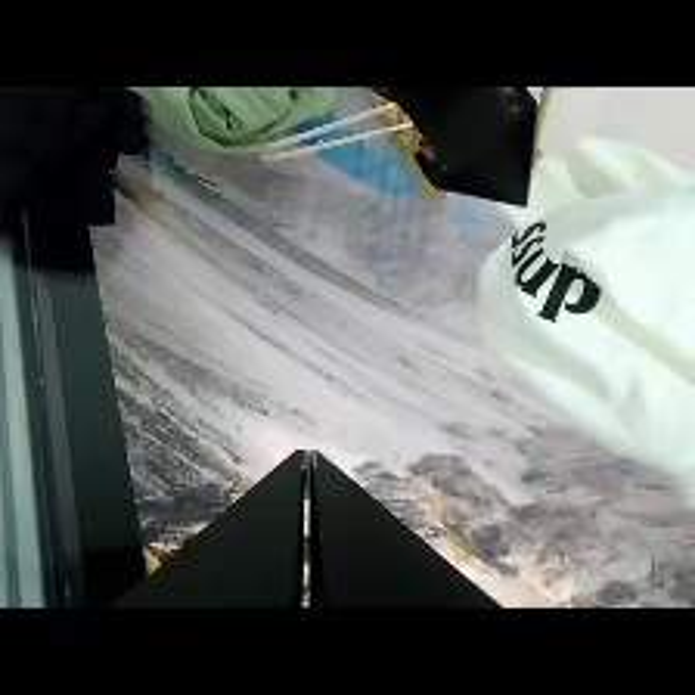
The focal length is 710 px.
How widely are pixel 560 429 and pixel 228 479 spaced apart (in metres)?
0.245

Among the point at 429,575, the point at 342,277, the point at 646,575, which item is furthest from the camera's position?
the point at 342,277

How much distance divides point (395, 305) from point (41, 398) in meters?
0.301

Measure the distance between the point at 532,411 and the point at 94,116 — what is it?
1.600ft

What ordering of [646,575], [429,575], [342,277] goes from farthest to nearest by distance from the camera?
1. [342,277]
2. [646,575]
3. [429,575]

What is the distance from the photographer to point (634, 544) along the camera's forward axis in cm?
46.5

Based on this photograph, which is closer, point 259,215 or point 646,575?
point 646,575

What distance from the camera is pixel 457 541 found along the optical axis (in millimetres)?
477

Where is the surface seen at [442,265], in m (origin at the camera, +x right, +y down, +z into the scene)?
(0.123, -0.104, 0.622)

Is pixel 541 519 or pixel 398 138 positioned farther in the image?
pixel 398 138

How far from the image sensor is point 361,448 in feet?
1.719

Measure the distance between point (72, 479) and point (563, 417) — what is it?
365mm

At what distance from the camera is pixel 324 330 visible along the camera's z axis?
0.591 m

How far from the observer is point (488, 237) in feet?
2.086

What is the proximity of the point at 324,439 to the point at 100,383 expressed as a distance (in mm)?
190

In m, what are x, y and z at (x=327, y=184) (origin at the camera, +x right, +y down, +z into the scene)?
(0.025, -0.194, 0.692)

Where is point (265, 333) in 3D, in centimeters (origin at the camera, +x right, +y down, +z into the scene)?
(-3.0, -4.2, 59.4)

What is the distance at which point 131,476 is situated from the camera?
0.524m

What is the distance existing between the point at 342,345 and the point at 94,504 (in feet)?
0.748

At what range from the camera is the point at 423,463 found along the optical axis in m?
0.513

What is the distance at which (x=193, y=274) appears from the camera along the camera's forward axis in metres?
0.637

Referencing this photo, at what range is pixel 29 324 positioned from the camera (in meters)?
0.620

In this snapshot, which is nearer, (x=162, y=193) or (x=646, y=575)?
(x=646, y=575)
